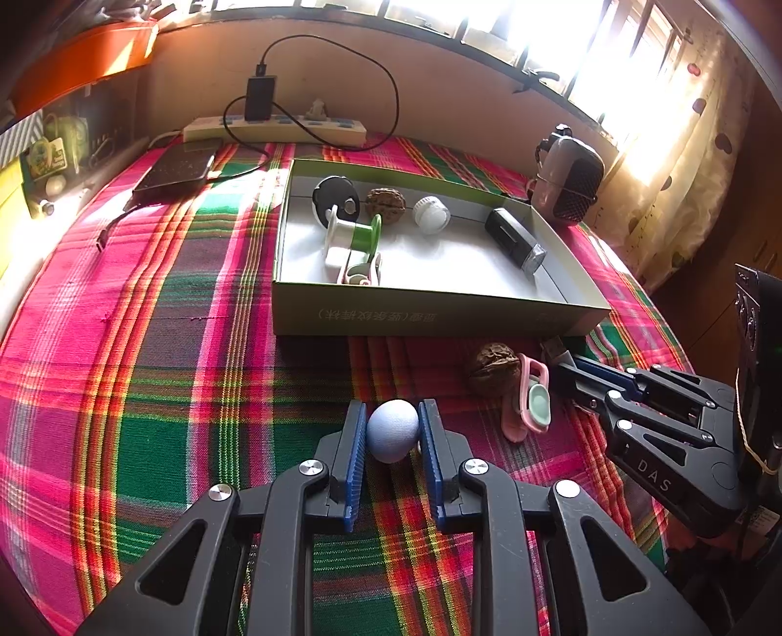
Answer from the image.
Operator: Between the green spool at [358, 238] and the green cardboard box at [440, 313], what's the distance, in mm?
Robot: 67 millimeters
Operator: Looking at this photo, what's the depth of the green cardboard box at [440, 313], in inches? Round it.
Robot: 6 inches
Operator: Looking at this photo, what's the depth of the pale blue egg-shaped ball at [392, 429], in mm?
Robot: 109 millimeters
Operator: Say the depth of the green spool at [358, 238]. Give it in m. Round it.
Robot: 0.17 meters
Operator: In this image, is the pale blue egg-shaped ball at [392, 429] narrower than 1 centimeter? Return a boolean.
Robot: False
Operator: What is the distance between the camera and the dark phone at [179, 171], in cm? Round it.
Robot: 20 centimeters
